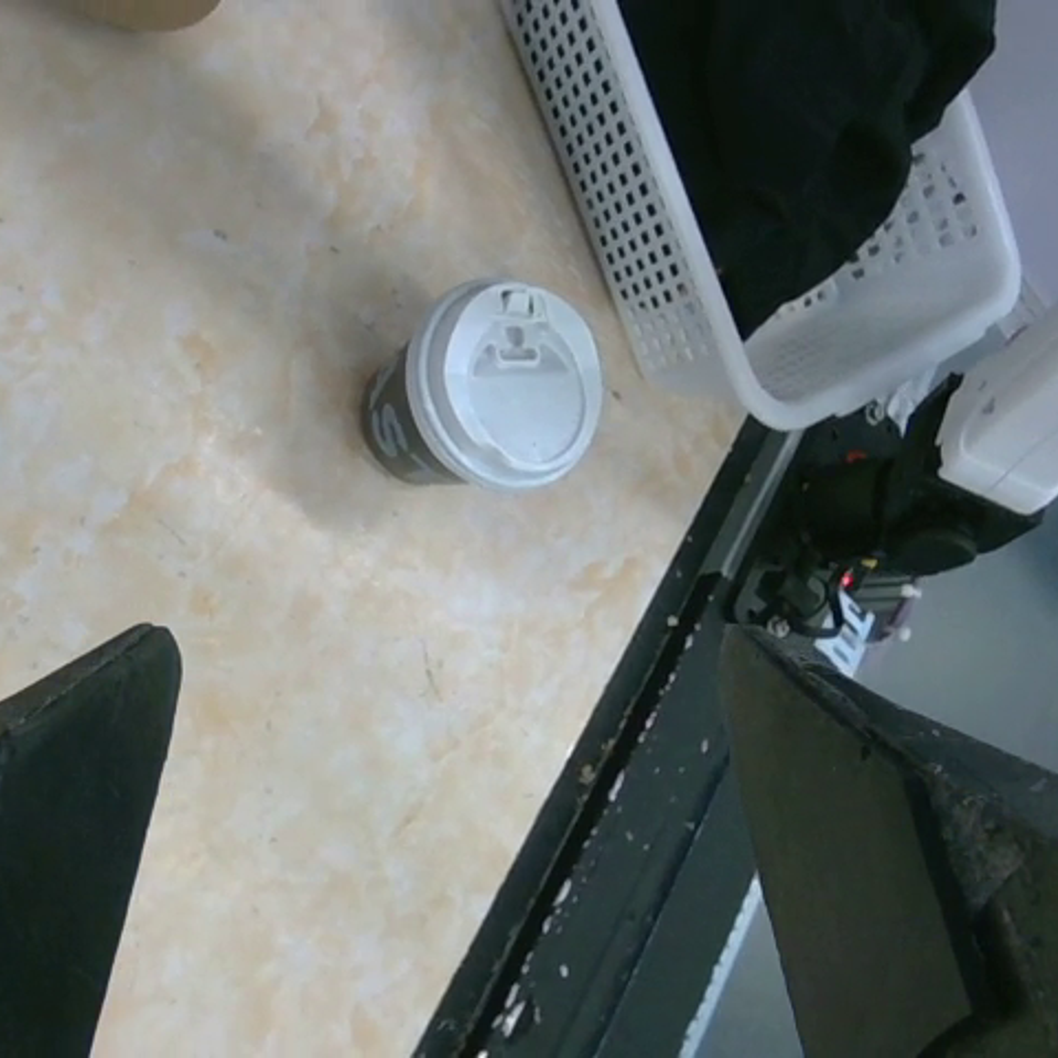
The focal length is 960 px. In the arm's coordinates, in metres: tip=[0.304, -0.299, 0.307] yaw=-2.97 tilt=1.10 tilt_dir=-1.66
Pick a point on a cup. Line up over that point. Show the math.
Cup: at (488, 386)
Spot straight below the gripper: (136, 673)
Error right in the picture ≈ 0.113 m
Error up in the picture ≈ 0.113 m
Picture right, in the arm's axes = (cos(yaw), sin(yaw)) = (cos(-2.97), sin(-2.97)) = (-0.985, -0.171)
Picture up, in the arm's axes = (-sin(yaw), cos(yaw)) = (0.171, -0.985)
Move = error right × picture right + error up × picture up = 0.113 × (-0.985, -0.171) + 0.113 × (0.171, -0.985) = (-0.092, -0.131) m
Goal = tip + move = (0.304, -0.299) + (-0.092, -0.131) = (0.212, -0.430) m
Length of the move = √((-0.092)² + (-0.131)²) = 0.160 m
Lined up to begin with (within 0.02 m)? 0.160 ≥ 0.02, so no
